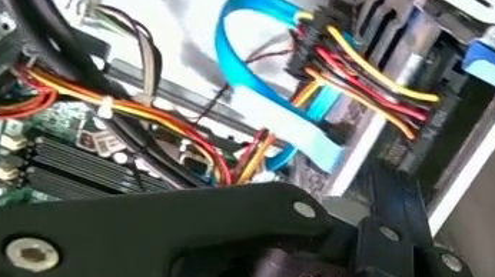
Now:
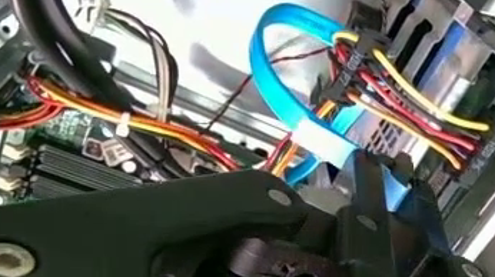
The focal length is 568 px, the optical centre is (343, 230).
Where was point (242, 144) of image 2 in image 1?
[230, 138]
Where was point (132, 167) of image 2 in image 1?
[123, 158]
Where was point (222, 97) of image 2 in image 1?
[211, 93]
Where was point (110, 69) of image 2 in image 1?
[104, 65]
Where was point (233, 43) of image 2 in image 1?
hidden
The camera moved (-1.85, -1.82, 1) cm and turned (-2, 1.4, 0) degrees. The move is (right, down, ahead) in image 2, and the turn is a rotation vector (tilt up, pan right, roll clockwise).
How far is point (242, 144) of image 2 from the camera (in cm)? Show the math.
Match in image 1: (230, 138)
Lens distortion: small
Corrected for the turn = (230, 138) rotated by (2, -1.4, 0) degrees = (215, 117)
Disparity in x = 215 - 242 = -27 px
Pixels from centre = 215 - 343 = -128 px
Depth = (focal length × move right - pixels from centre × move ahead) / disparity = (568 × (-1.85) - (-128) × 1) / (-27) = (-1050.8 - (-128)) / (-27) = -922.8 / (-27) = 34.2 cm
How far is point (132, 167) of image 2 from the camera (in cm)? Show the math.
Match in image 1: (123, 158)
Lens distortion: small
Corrected for the turn = (123, 158) rotated by (2, -1.4, 0) degrees = (106, 137)
Disparity in y = 137 - 167 = -30 px
Pixels from centre = 137 - 230 = -93 px
Depth = (focal length × move down - pixels from centre × move ahead) / disparity = (568 × (-1.82) - (-93) × 1) / (-30) = (-1033.76 - (-93)) / (-30) = -940.76 / (-30) = 31.4 cm
